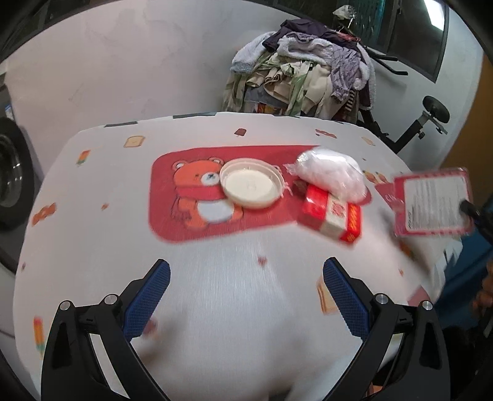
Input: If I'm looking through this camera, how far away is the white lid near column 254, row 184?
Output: I'd estimate 263 mm.
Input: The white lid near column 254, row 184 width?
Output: Around 91 mm across.
